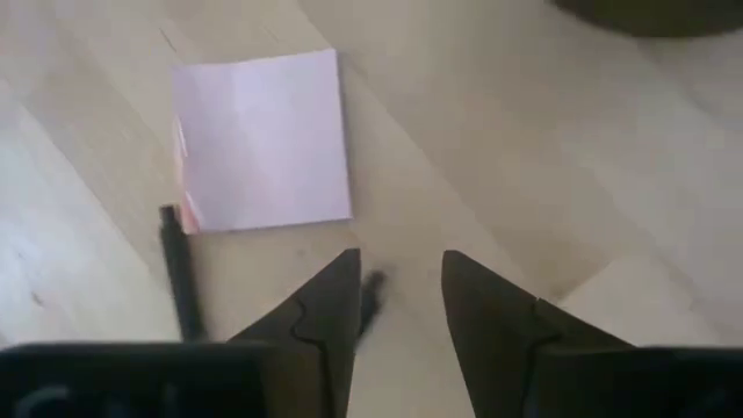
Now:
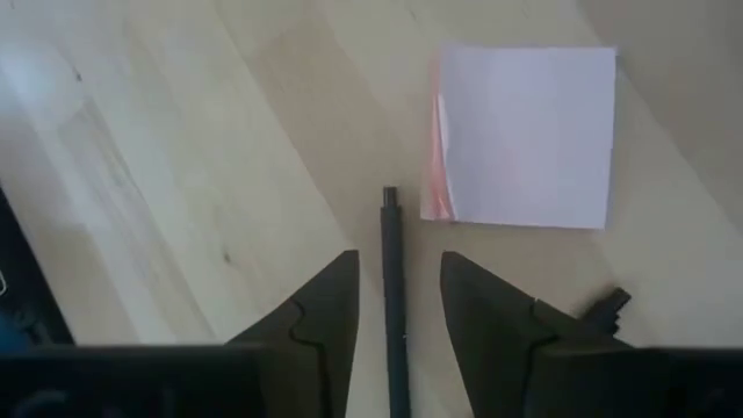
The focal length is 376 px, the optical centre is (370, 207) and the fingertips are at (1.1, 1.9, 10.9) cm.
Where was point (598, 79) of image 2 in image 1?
[325, 80]
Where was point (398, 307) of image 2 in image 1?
[193, 321]
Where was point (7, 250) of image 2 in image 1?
out of view
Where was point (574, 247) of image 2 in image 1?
[335, 240]
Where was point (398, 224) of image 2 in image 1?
[181, 241]
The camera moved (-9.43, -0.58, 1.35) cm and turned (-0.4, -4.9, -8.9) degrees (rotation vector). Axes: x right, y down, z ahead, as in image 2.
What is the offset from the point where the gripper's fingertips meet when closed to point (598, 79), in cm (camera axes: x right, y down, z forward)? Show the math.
In image 1: (325, 80)
Lens distortion: small
Corrected for the turn = (325, 80) rotated by (0.4, 4.9, 8.9) degrees = (377, 75)
Parallax in x = 377 - 598 = -221 px
Pixels from centre = 377 - 370 = 7 px
Depth = (focal length * move right - pixels from centre * move ahead) / parallax = (376 * (-9.43) - 7 * 1.35) / (-221) = (-3545.68 - 9.45) / (-221) = -3555.13 / (-221) = 16.1 cm
Right of the camera = (x - centre x) * depth / focal length = (598 - 370) * 16.1 / 376 = 9.8 cm
Down from the camera = (y - centre y) * depth / focal length = (79 - 207) * 16.1 / 376 = -5.5 cm
Offset = (right, down, depth) - fingertips = (9.8, -5.5, 16.1) - (1.1, 1.9, 10.9) = (8.7, -7.4, 5.2) cm
Would the fingertips close on that exact spot? no
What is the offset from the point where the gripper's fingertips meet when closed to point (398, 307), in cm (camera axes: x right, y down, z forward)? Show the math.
In image 1: (193, 321)
Lens distortion: small
Corrected for the turn = (193, 321) rotated by (0.4, 4.9, 8.9) degrees = (217, 289)
Parallax in x = 217 - 398 = -181 px
Pixels from centre = 217 - 370 = -153 px
Depth = (focal length * move right - pixels from centre * move ahead) / parallax = (376 * (-9.43) - (-153) * 1.35) / (-181) = (-3545.68 - (-206.55)) / (-181) = -3339.13 / (-181) = 18.4 cm
Right of the camera = (x - centre x) * depth / focal length = (398 - 370) * 18.4 / 376 = 1.4 cm
Down from the camera = (y - centre y) * depth / focal length = (307 - 207) * 18.4 / 376 = 4.9 cm
Offset = (right, down, depth) - fingertips = (1.4, 4.9, 18.4) - (1.1, 1.9, 10.9) = (0.3, 3.0, 7.5) cm
Would the fingertips close on that exact spot? no
